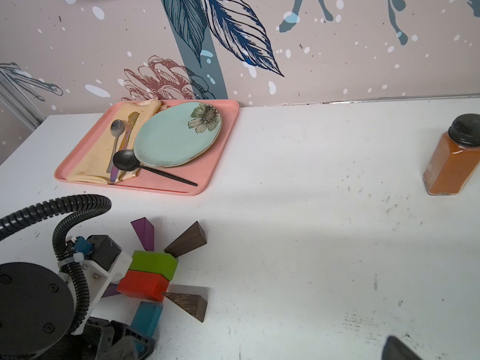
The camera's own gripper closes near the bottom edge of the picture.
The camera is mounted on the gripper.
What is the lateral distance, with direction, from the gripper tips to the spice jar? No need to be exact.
Right 25 cm
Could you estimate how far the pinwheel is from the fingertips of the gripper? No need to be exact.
31 cm
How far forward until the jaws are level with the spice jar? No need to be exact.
25 cm
